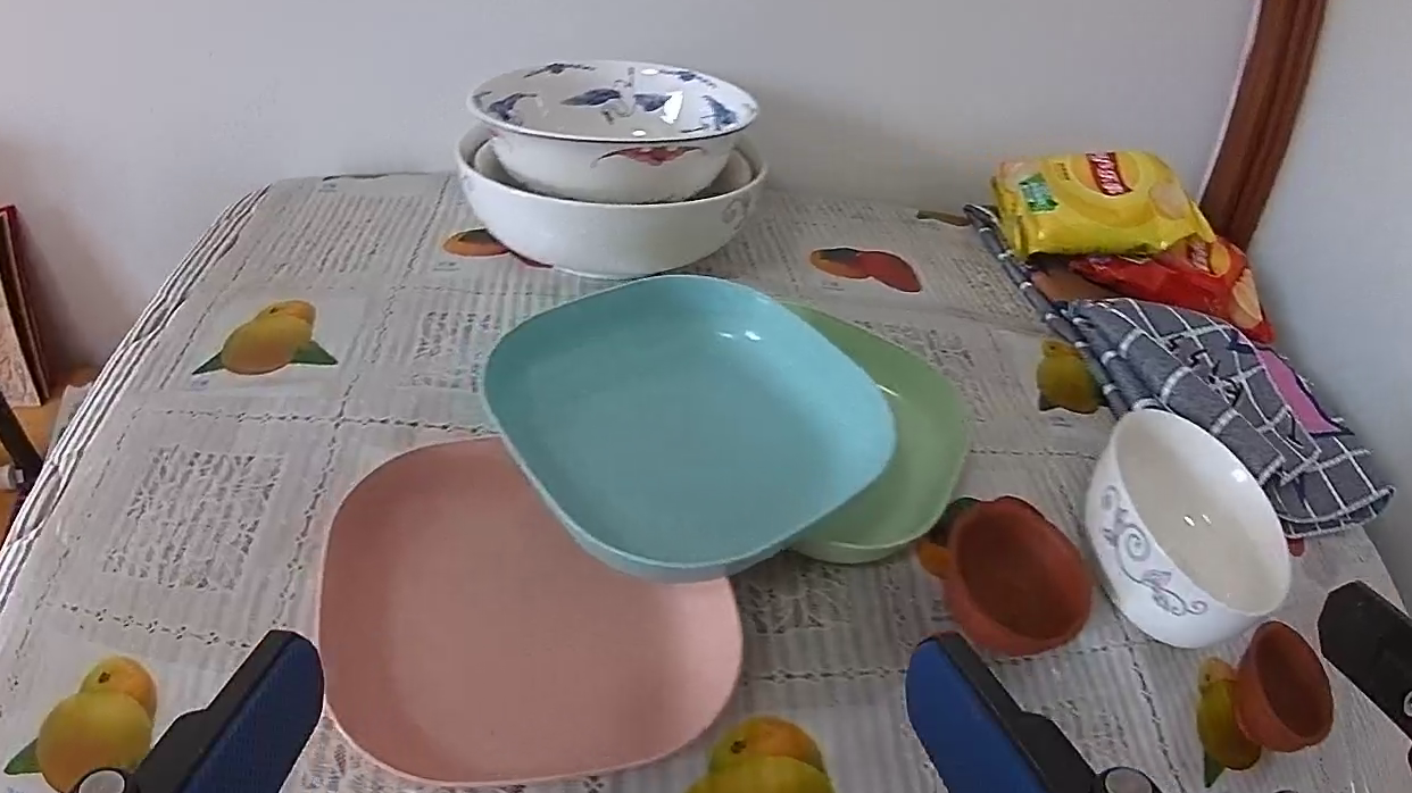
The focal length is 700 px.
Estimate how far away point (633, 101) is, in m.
0.474
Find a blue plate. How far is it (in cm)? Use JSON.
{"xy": [687, 425], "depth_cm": 28.8}
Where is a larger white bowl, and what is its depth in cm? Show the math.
Location: (605, 241)
Endpoints: (467, 198), (748, 215)
Size in pixels = √((748 - 467)² + (215 - 198)²) = 282 px
Physical size ≈ 16.3 cm
Depth = focal length · physical size / size in pixels = 700 · 16.3 / 282 = 40.5 cm
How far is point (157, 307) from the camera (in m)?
0.388
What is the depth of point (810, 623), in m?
0.263
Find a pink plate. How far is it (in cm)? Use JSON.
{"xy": [479, 645], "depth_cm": 24.2}
